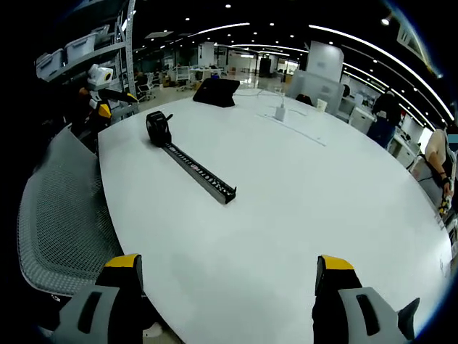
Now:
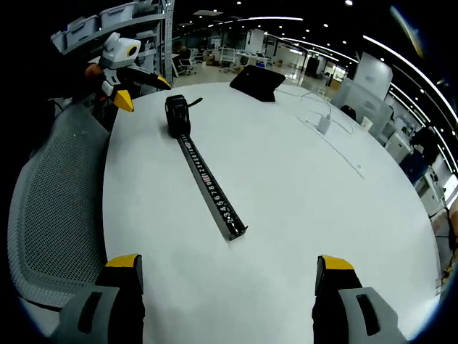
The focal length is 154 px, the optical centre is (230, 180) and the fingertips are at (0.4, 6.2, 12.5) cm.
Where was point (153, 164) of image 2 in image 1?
[145, 170]
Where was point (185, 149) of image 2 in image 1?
[171, 153]
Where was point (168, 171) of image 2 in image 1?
[159, 174]
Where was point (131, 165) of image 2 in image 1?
[126, 172]
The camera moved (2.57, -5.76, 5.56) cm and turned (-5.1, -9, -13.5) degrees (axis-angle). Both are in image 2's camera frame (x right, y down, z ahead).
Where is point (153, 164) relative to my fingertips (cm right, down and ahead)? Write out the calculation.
Match in image 1: (145, 170)
Lens distortion: too large to triangulate
Depth by eye ≈ 26.2 cm
Right of the camera ≈ -14.4 cm
Down from the camera ≈ -3.0 cm
Offset = (right, down, depth) - fingertips = (-14.4, -3.0, 26.2) - (0.4, 6.2, 12.5) = (-14.8, -9.2, 13.7) cm
Would the fingertips close on that exact spot? no
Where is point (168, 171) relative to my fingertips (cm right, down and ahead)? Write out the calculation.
Match in image 1: (159, 174)
Lens distortion: too large to triangulate
Depth by eye ≈ 25.4 cm
Right of the camera ≈ -11.0 cm
Down from the camera ≈ -1.6 cm
Offset = (right, down, depth) - fingertips = (-11.0, -1.6, 25.4) - (0.4, 6.2, 12.5) = (-11.4, -7.8, 12.9) cm
Would the fingertips close on that exact spot? no
